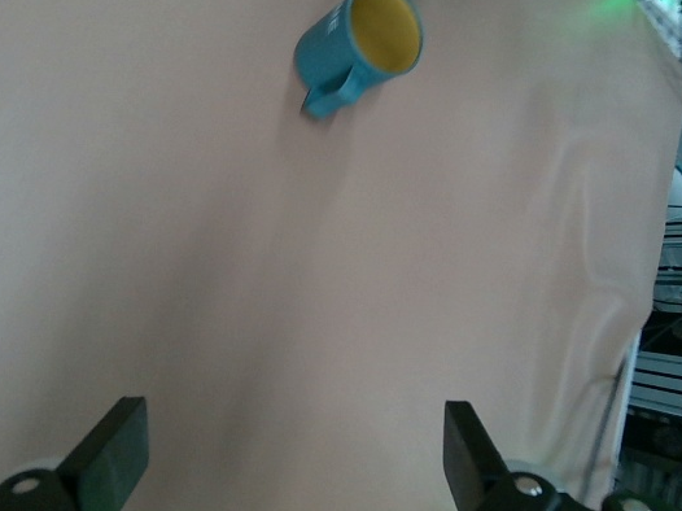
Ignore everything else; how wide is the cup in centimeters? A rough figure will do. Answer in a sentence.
The cup has a width of 7 centimeters.

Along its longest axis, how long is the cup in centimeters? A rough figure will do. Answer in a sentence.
At its longest, the cup measures roughly 12 centimeters.

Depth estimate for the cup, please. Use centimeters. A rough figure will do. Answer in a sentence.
The cup is at a depth of 40 centimeters.

